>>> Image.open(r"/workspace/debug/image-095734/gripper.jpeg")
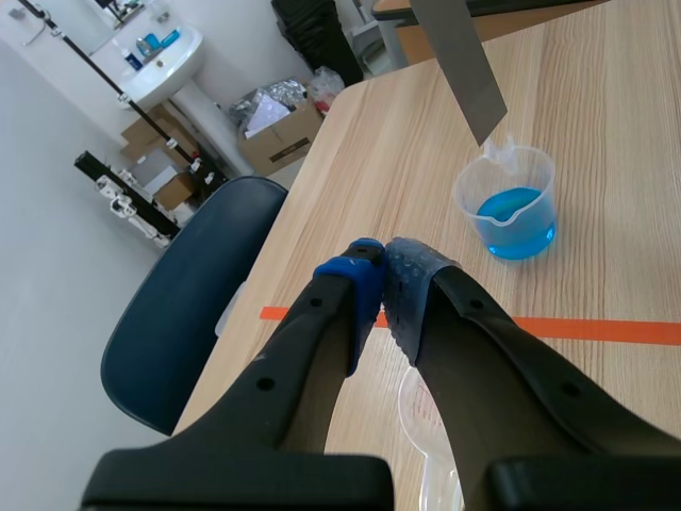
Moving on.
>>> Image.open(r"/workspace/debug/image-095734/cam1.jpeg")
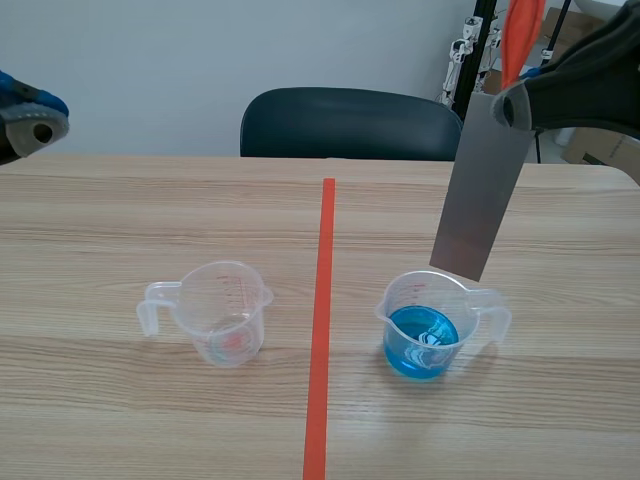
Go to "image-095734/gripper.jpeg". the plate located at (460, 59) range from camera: 0.31 meters
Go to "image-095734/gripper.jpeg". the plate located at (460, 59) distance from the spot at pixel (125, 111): 2.49 meters
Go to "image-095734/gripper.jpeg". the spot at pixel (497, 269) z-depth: 0.45 meters
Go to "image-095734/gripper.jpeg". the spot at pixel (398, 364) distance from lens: 0.44 meters
